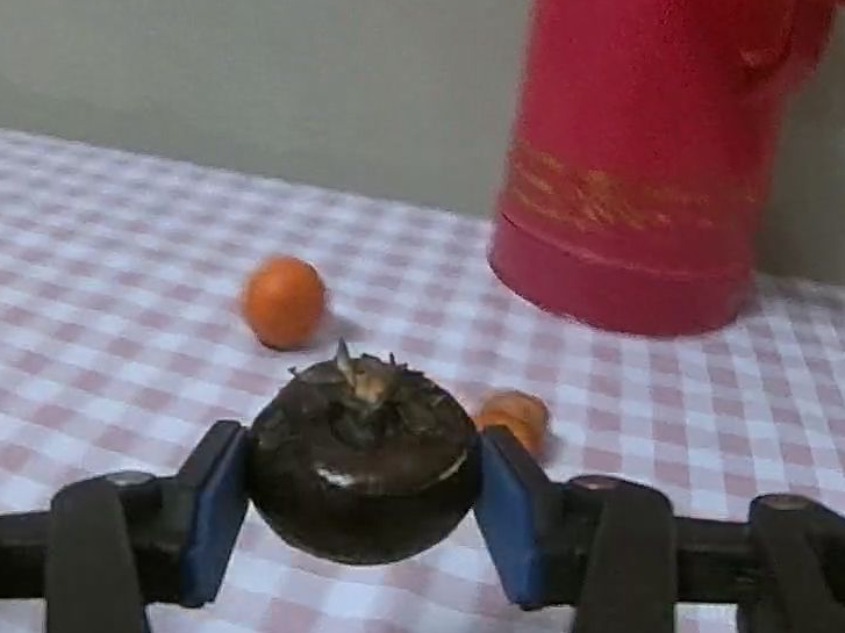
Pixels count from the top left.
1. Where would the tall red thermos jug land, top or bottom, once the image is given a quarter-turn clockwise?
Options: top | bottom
bottom
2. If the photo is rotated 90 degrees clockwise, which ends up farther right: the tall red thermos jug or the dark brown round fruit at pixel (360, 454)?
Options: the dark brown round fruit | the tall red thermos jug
the tall red thermos jug
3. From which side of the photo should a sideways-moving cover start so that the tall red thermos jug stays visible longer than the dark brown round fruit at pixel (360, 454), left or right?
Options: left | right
left
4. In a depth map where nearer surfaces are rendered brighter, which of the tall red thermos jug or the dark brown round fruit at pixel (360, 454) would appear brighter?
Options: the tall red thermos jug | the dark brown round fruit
the dark brown round fruit
